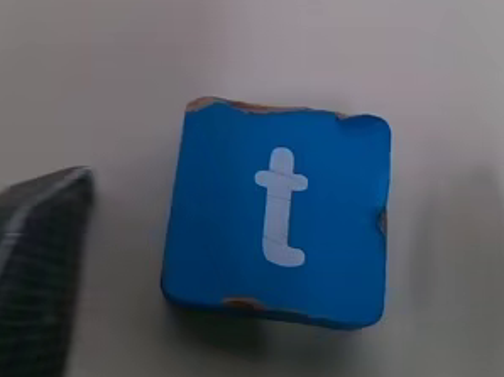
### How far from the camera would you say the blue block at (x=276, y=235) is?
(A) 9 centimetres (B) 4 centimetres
(A)

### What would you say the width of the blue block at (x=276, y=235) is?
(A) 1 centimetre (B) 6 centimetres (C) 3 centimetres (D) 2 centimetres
(C)

